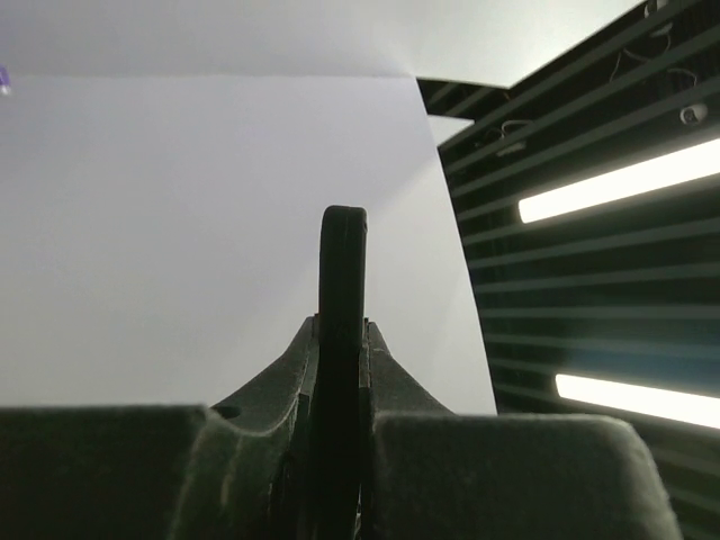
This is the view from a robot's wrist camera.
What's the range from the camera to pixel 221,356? 0.754 meters.
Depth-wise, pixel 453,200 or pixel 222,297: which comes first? Pixel 222,297.
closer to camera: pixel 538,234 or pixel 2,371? Pixel 2,371.
